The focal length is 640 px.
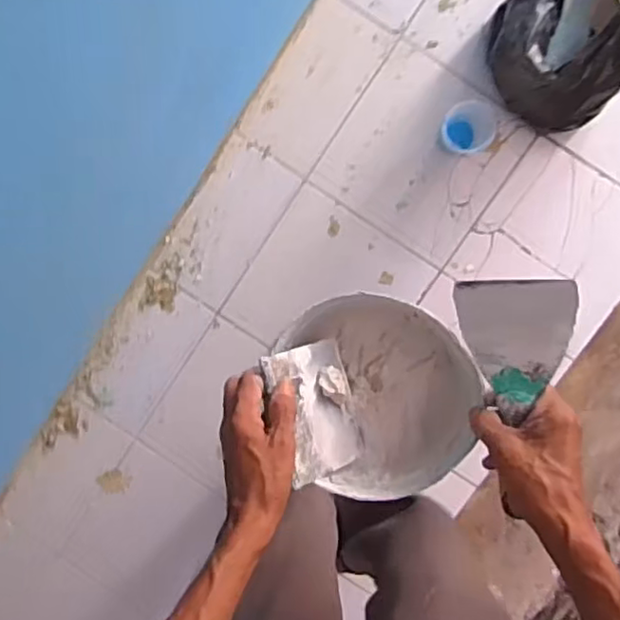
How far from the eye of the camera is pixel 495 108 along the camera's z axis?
118.9cm

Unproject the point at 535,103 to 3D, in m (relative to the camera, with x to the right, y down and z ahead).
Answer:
(0.389, -0.364, 1.138)

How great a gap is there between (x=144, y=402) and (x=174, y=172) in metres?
0.490

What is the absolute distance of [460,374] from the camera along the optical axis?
2.029 ft

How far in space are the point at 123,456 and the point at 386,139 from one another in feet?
2.798

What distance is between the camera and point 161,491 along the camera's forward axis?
1.375 meters

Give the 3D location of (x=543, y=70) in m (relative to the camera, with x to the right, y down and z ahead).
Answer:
(0.372, -0.387, 1.048)

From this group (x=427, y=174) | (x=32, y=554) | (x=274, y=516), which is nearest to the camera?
(x=274, y=516)

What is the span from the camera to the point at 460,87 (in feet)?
3.947

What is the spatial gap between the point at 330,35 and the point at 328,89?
10.0 centimetres

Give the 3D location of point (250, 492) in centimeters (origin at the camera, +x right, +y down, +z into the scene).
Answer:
(-5.1, 14.7, 51.9)

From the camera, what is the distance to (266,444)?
0.532m

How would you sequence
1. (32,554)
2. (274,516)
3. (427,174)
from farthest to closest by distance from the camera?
(32,554), (427,174), (274,516)

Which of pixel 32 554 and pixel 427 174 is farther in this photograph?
pixel 32 554

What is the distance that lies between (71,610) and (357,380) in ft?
3.977

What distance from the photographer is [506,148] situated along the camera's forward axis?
4.014 feet

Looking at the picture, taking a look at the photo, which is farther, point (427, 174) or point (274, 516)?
point (427, 174)

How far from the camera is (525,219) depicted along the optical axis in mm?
1262

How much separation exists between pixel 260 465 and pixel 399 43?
37.67 inches

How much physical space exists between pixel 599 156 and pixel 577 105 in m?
0.132

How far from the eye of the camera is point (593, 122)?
1.220 meters

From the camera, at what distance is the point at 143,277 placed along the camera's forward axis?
1291 mm
